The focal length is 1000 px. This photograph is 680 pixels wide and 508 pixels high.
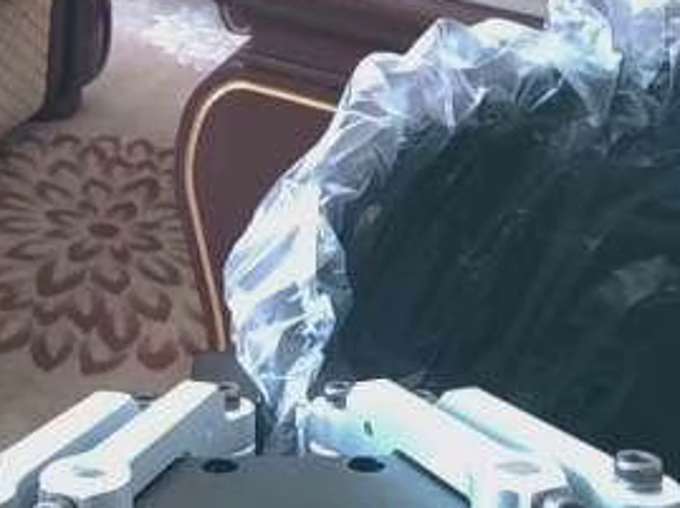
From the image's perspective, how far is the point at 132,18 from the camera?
1992mm

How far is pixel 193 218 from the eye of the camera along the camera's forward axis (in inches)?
31.02

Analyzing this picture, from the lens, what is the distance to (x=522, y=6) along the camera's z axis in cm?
64.9

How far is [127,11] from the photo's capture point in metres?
2.03

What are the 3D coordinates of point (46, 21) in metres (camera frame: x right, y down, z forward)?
(-0.420, -0.332, 1.366)

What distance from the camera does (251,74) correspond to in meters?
0.72

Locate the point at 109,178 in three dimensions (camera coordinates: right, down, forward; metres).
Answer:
(-0.333, -0.109, 1.410)

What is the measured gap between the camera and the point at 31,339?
3.509 feet

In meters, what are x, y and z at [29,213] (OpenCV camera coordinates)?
(-0.412, -0.053, 1.283)

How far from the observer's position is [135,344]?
43.33 inches

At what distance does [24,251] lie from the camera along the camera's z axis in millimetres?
1206

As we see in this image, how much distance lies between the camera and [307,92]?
2.351ft
